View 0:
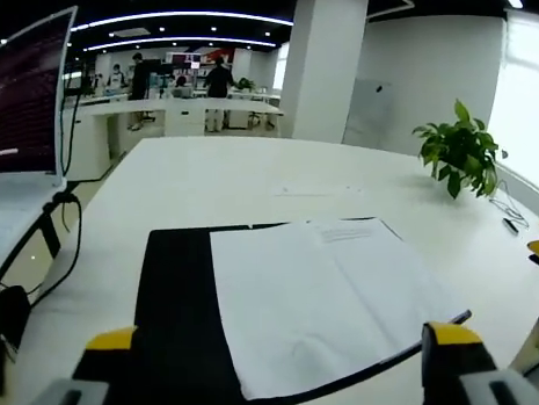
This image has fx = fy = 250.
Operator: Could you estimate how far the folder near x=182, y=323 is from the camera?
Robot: Around 25.2 cm
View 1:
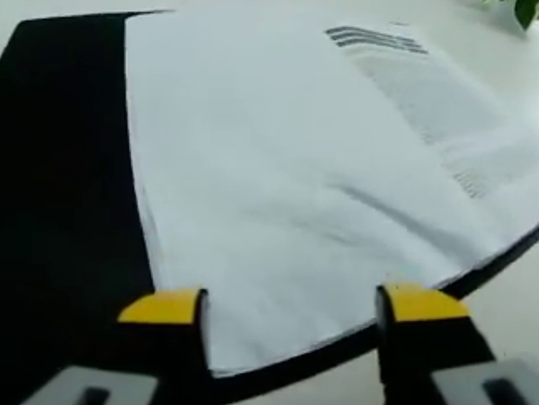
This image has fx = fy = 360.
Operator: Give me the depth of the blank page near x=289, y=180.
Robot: Around 18.9 cm
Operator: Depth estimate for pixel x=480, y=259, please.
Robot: Around 17.3 cm
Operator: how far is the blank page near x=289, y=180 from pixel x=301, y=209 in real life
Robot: Around 1.9 cm
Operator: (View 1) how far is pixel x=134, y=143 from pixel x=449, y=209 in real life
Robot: Around 18.6 cm
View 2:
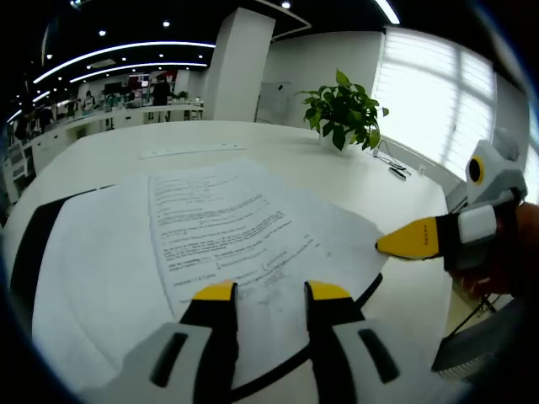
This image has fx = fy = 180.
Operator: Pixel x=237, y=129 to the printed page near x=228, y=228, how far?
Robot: Around 68.7 cm
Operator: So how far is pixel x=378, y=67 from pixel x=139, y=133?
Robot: Around 272.2 cm
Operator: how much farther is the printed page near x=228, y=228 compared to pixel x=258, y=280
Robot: Around 4.7 cm
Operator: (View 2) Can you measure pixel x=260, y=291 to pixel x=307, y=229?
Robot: Around 9.8 cm
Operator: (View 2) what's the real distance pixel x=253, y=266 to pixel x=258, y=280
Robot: Around 1.5 cm
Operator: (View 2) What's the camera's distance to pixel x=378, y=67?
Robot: Around 155.5 cm
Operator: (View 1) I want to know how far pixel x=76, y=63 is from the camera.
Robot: Around 22.0 cm
